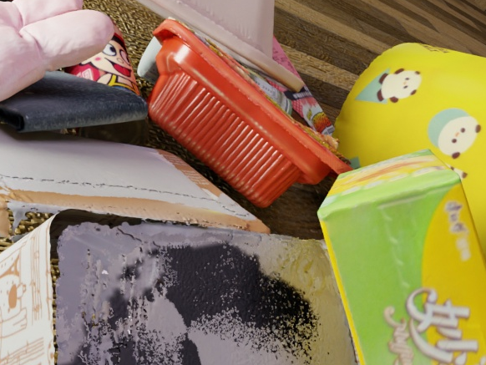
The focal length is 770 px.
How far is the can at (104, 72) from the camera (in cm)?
60.9
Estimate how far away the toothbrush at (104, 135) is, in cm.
49.2
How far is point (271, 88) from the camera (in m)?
0.70
